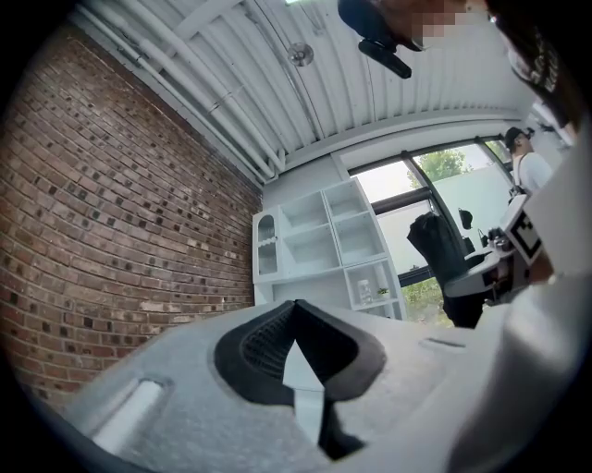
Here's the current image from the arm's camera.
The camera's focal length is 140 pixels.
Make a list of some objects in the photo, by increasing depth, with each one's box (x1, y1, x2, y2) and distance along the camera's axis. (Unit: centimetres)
- clear glass jar: [357, 280, 374, 305], 72.7 cm
- white shelf cabinet: [253, 179, 405, 320], 119.6 cm

